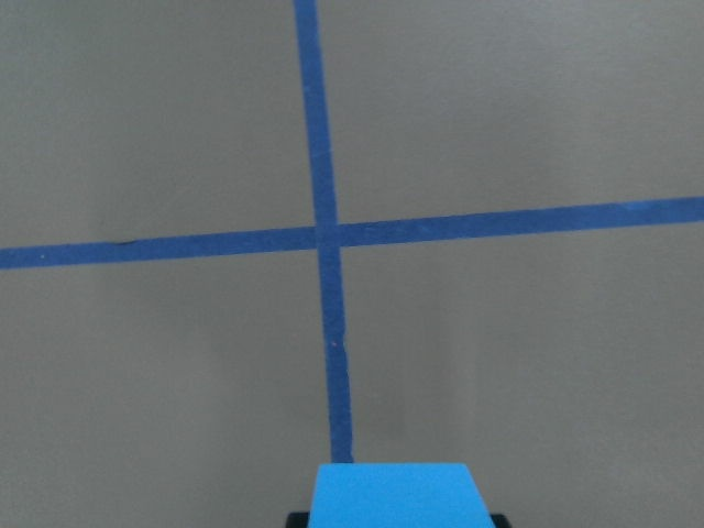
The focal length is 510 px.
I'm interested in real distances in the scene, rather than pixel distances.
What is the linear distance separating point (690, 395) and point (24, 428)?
0.973 ft

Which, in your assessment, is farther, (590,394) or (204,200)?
(204,200)

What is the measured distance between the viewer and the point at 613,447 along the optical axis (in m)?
0.207

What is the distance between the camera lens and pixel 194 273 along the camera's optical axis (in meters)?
0.230

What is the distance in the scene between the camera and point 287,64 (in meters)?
0.223

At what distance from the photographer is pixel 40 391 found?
24.1 cm

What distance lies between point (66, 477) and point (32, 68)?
0.640ft

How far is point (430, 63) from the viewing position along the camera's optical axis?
0.215m

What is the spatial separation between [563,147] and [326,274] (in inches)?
4.42

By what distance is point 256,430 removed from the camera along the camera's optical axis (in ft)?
0.744

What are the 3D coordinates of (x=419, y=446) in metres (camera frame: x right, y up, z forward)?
(0.029, -0.079, 0.217)

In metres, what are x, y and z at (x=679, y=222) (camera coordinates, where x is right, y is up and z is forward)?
(0.131, 0.016, 0.203)

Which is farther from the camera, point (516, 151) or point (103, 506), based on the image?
point (103, 506)

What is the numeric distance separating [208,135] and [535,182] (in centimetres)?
14.4

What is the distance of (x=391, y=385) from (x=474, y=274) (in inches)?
2.34

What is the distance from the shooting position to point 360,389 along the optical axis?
22.0 cm

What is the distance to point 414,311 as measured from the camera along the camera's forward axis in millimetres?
217

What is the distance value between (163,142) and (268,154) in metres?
0.050

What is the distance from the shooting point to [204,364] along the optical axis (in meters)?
0.230

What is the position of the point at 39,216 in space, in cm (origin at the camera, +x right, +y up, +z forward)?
(-14.9, 2.2, 24.0)
